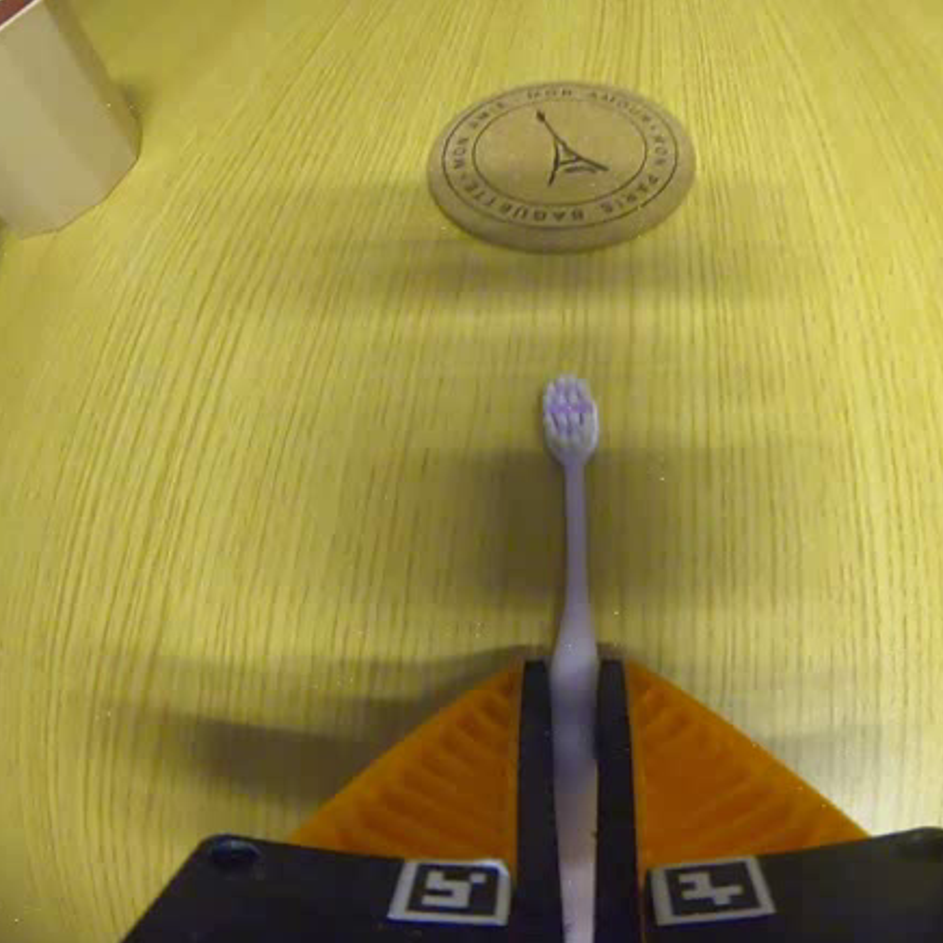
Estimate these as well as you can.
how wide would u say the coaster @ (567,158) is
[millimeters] 91 millimeters.
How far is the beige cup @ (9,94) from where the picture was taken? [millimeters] 169 millimeters.
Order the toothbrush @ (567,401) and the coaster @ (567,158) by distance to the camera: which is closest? The toothbrush.
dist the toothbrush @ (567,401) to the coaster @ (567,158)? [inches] 4.1 inches.
